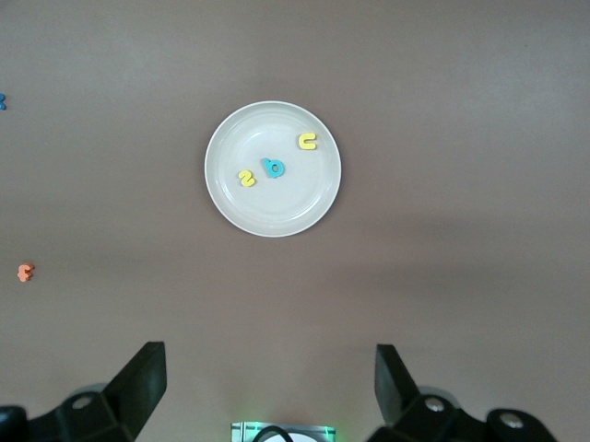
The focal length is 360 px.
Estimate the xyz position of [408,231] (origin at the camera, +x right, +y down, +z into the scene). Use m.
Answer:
(0.177, 0.014, 0.567)

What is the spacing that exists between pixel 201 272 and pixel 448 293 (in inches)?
16.23

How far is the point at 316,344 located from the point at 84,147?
490 millimetres

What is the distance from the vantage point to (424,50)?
1.638ft

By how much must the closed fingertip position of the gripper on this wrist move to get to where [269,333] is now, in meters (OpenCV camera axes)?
(-0.037, 0.133, 0.451)

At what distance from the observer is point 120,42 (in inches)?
19.58

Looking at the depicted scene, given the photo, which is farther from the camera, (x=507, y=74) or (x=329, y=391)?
(x=329, y=391)

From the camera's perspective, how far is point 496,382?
636mm

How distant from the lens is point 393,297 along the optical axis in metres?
0.596

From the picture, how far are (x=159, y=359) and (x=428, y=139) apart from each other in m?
0.496

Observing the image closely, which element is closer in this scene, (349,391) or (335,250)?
(335,250)

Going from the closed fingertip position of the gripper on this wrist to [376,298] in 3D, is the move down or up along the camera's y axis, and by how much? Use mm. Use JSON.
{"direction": "down", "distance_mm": 68}

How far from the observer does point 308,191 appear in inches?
21.43

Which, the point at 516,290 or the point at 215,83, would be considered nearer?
the point at 215,83

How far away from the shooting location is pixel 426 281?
0.589 meters

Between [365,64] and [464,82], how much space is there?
0.145 m

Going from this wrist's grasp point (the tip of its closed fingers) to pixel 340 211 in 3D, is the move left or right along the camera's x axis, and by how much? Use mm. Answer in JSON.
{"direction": "right", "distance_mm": 78}

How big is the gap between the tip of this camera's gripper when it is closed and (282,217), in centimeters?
39.7

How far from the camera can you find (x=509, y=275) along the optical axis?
0.586 meters

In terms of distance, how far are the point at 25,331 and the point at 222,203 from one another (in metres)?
0.428

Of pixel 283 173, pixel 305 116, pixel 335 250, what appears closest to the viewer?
pixel 305 116

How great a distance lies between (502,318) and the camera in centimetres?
60.6

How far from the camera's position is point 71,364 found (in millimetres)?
631

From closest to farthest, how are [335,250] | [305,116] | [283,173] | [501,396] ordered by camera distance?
[305,116]
[283,173]
[335,250]
[501,396]

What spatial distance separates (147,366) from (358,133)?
462 mm

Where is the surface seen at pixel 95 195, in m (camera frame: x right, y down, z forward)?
(-0.316, -0.042, 0.554)

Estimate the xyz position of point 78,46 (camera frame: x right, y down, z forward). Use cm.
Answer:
(-30.8, -24.9, 49.8)
